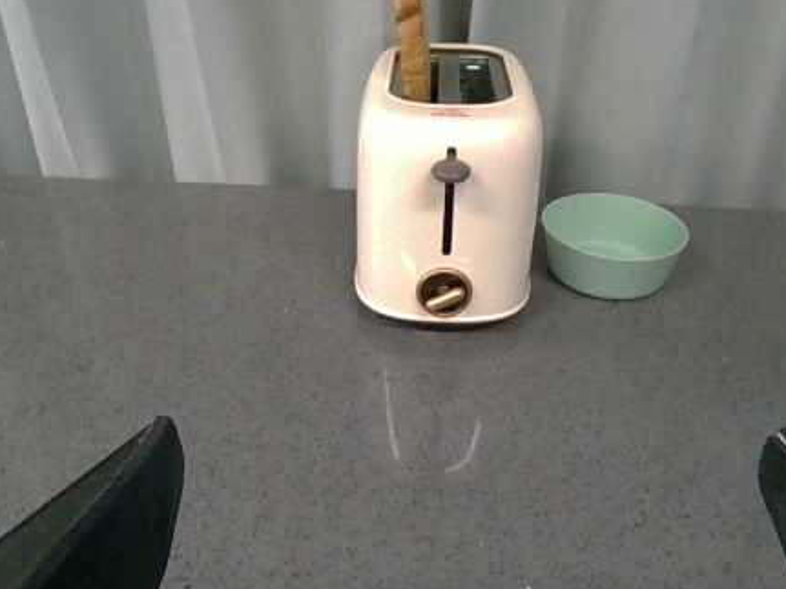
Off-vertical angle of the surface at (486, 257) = 1 deg
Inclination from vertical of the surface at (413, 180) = 1 deg
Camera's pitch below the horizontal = 31 deg
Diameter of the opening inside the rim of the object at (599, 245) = 0.130 m
